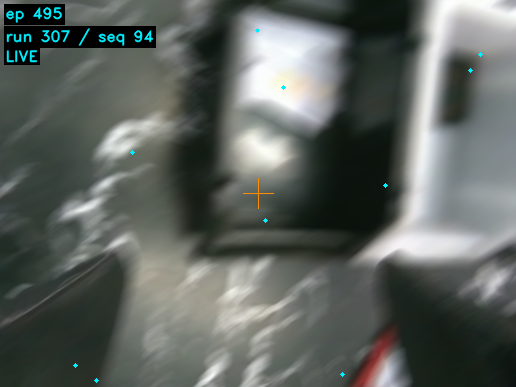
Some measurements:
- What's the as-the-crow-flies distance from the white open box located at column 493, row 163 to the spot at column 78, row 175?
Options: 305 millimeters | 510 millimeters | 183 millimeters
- 305 millimeters
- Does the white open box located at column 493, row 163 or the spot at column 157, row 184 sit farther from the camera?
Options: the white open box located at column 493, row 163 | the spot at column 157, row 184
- the white open box located at column 493, row 163
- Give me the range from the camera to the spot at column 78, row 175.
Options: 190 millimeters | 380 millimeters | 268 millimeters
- 268 millimeters
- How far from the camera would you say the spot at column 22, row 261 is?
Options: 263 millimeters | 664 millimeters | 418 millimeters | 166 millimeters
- 263 millimeters
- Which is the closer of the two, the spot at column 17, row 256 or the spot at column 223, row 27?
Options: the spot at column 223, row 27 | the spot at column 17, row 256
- the spot at column 223, row 27
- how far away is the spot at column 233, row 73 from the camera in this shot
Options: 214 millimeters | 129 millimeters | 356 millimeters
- 214 millimeters
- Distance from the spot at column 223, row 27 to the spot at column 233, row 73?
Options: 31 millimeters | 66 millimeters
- 31 millimeters
